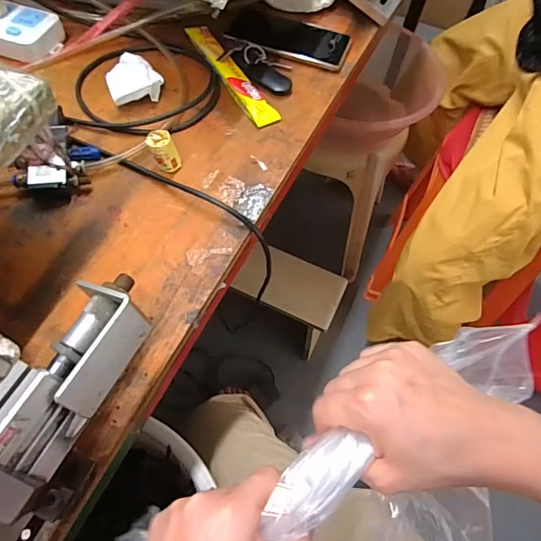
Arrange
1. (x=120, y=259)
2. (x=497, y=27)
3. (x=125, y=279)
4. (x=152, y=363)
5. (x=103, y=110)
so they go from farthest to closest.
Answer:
(x=497, y=27) → (x=103, y=110) → (x=120, y=259) → (x=152, y=363) → (x=125, y=279)

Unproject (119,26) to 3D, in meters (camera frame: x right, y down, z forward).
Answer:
(-0.196, -0.317, 0.547)

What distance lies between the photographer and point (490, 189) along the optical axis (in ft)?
2.120

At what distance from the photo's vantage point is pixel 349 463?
24.2cm

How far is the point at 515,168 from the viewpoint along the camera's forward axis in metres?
0.627

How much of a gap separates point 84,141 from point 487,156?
587 mm

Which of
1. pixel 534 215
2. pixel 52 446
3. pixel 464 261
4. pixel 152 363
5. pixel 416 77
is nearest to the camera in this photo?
pixel 52 446

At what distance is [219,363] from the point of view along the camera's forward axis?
1.065 m

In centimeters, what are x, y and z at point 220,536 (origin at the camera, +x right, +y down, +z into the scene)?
(-2.6, 13.6, 21.6)

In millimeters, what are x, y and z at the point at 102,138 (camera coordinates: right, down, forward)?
(-187, -148, 468)

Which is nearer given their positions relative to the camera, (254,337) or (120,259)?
(120,259)

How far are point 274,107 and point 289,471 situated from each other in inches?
16.16

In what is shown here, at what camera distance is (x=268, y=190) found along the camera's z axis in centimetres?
45.0

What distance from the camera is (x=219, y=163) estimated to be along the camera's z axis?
0.463 meters

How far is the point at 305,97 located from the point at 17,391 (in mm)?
444

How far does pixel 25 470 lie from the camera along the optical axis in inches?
9.83

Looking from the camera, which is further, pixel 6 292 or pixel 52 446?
pixel 6 292

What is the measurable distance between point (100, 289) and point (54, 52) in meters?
0.402

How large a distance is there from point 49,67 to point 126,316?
405 mm

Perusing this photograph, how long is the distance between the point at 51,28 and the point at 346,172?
584mm

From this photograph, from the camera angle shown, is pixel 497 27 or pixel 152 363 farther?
pixel 497 27

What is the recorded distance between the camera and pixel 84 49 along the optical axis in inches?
21.15

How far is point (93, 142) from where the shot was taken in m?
0.463
